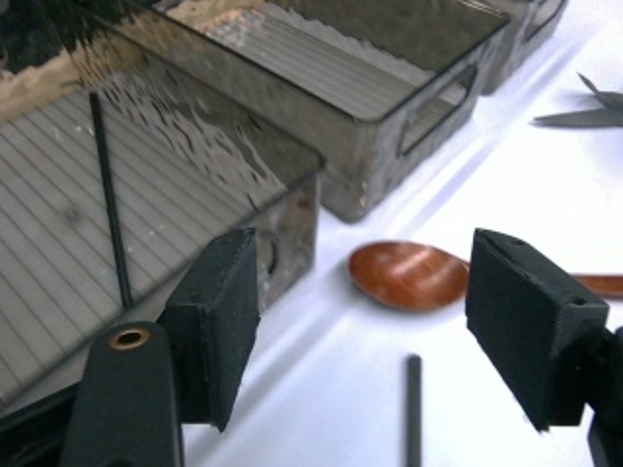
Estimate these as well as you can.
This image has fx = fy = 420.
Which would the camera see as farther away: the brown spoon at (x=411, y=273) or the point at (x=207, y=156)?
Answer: the point at (x=207, y=156)
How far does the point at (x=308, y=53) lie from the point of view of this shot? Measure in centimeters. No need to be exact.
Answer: 37 cm
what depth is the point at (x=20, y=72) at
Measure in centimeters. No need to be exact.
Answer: 30 cm
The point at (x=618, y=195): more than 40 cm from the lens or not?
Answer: no
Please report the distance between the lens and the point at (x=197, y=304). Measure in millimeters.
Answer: 71 mm
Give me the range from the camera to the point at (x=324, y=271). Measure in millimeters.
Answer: 237 mm
